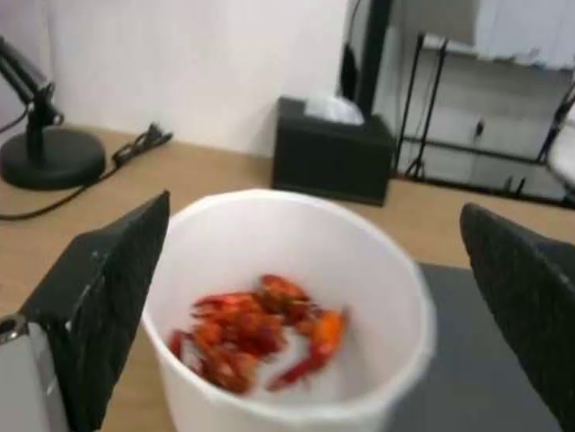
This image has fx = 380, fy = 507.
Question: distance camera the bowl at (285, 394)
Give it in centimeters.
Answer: 32.9 centimeters

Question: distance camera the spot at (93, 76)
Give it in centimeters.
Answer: 71.5 centimeters

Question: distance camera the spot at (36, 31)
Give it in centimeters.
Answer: 64.9 centimeters

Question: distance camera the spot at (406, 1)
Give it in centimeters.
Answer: 181.1 centimeters

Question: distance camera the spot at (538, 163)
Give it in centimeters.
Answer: 259.1 centimeters

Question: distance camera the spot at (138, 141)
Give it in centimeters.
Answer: 67.9 centimeters

